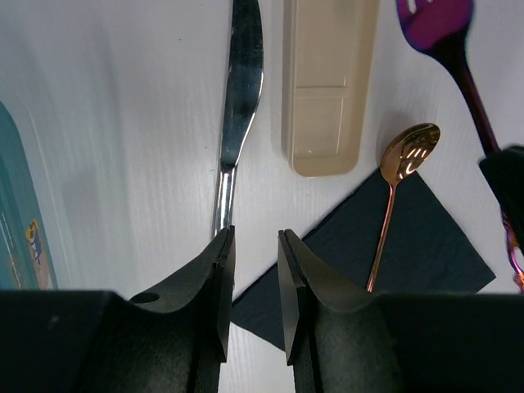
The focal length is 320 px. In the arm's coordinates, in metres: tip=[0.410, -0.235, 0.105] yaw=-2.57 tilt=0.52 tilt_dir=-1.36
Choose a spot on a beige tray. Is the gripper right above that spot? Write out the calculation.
Beige tray: pixel (328, 33)
Spot straight below the gripper: (232, 178)
Offset right in the picture ≈ 0.062 m
Offset up in the picture ≈ 0.093 m
Picture right, in the arm's axes = (cos(yaw), sin(yaw)) = (cos(-2.57), sin(-2.57)) = (-0.841, -0.541)
Picture up, in the arm's axes = (-sin(yaw), cos(yaw)) = (0.541, -0.841)
Move = offset right × picture right + offset up × picture up = 0.062 × (-0.841, -0.541) + 0.093 × (0.541, -0.841) = (-0.002, -0.112) m
Goal = tip + move = (0.410, -0.235) + (-0.002, -0.112) = (0.408, -0.347) m
Distance to move = √((-0.002)² + (-0.112)²) = 0.112 m
Lined up (within 0.02 m)? 0.112 ≥ 0.02, so no
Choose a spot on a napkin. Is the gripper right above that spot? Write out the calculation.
Napkin: pixel (428, 255)
Spot straight below the gripper: (232, 178)
Offset right in the picture ≈ 0.178 m
Offset up in the picture ≈ -0.086 m
Picture right, in the arm's axes = (cos(yaw), sin(yaw)) = (cos(-2.57), sin(-2.57)) = (-0.841, -0.541)
Picture up, in the arm's axes = (-sin(yaw), cos(yaw)) = (0.541, -0.841)
Move = offset right × picture right + offset up × picture up = 0.178 × (-0.841, -0.541) + (-0.086) × (0.541, -0.841) = (-0.196, -0.024) m
Goal = tip + move = (0.410, -0.235) + (-0.196, -0.024) = (0.214, -0.259) m
Distance to move = √((-0.196)² + (-0.024)²) = 0.197 m
Lined up (within 0.02 m)? 0.197 ≥ 0.02, so no
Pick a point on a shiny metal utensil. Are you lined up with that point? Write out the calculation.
Shiny metal utensil: pixel (410, 149)
Spot straight below the gripper: (232, 178)
Offset right in the picture ≈ 0.118 m
Offset up in the picture ≈ 0.023 m
Picture right, in the arm's axes = (cos(yaw), sin(yaw)) = (cos(-2.57), sin(-2.57)) = (-0.841, -0.541)
Picture up, in the arm's axes = (-sin(yaw), cos(yaw)) = (0.541, -0.841)
Move = offset right × picture right + offset up × picture up = 0.118 × (-0.841, -0.541) + 0.023 × (0.541, -0.841) = (-0.087, -0.083) m
Goal = tip + move = (0.410, -0.235) + (-0.087, -0.083) = (0.323, -0.318) m
Distance to move = √((-0.087)² + (-0.083)²) = 0.120 m
Lined up (within 0.02 m)? 0.120 ≥ 0.02, so no
